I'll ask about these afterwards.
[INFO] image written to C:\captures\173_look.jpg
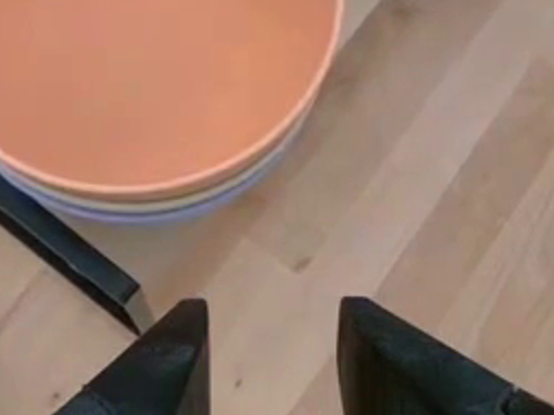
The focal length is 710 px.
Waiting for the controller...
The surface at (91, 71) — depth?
29 centimeters
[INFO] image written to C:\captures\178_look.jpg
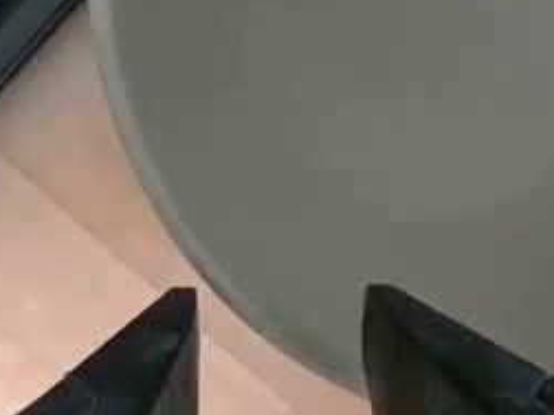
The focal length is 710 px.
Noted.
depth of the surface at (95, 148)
18 centimeters
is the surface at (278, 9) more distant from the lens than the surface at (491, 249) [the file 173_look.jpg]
no
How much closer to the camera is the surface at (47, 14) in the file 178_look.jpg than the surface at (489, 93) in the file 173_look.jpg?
39 centimeters
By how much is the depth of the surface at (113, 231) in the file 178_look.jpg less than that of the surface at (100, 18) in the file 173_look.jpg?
11 centimeters
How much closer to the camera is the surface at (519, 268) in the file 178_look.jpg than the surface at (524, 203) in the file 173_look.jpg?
38 centimeters
